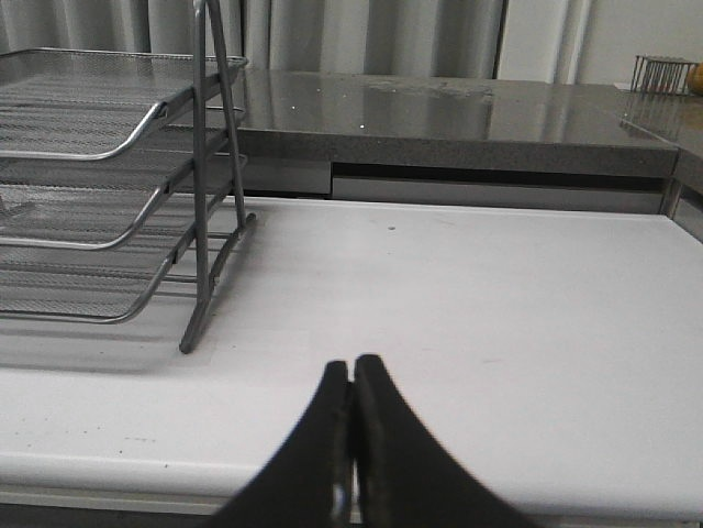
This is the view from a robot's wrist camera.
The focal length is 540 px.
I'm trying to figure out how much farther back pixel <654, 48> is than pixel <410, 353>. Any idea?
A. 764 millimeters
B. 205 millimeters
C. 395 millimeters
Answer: A
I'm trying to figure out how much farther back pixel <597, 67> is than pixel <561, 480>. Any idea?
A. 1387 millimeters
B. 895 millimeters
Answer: B
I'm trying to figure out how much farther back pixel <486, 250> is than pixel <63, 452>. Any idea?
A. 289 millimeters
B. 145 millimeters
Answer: A
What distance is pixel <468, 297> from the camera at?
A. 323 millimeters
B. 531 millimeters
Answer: B
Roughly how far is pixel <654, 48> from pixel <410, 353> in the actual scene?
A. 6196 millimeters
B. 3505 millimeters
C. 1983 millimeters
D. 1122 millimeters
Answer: D
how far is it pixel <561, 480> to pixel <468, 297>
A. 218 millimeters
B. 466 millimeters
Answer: A
